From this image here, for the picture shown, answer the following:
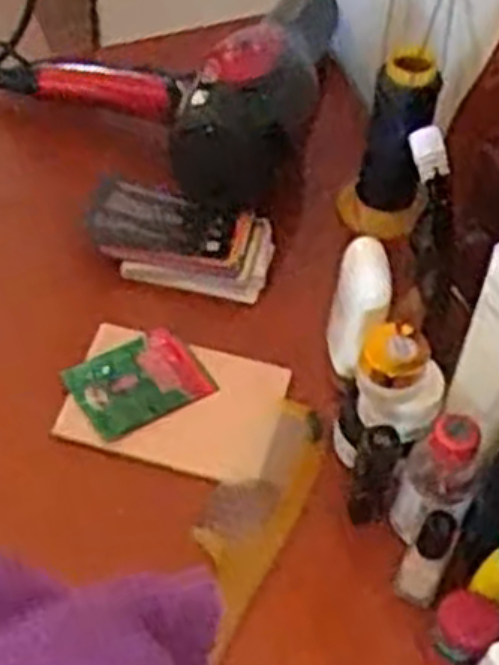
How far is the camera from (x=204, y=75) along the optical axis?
2.334ft

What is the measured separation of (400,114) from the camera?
0.700 meters

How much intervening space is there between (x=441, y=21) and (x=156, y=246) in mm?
218

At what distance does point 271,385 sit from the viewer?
64.7 centimetres

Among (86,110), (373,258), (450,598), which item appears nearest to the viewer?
(450,598)

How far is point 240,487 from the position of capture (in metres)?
0.618

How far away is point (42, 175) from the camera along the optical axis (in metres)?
0.810

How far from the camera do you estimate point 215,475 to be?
618mm

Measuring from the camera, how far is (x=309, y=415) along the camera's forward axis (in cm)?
63.7

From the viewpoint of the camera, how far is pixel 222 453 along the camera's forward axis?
2.039 ft

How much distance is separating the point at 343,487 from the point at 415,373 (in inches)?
3.76

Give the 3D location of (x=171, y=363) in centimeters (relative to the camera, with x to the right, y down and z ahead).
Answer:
(-4.7, 1.8, 64.6)

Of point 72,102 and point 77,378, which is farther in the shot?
point 72,102

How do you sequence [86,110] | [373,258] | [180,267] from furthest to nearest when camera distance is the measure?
[86,110]
[180,267]
[373,258]

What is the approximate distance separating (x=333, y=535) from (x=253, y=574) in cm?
4.9

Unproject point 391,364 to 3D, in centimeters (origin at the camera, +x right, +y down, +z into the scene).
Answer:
(7.0, 1.6, 55.2)

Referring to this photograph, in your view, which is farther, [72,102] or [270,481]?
[72,102]

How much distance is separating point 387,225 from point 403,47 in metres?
0.126

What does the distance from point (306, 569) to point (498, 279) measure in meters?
0.189

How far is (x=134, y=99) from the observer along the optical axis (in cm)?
77.2

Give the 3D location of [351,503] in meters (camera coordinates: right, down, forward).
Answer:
(0.056, 0.096, 0.613)

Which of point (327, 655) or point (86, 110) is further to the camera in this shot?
point (86, 110)

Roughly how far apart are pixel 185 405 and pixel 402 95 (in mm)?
235
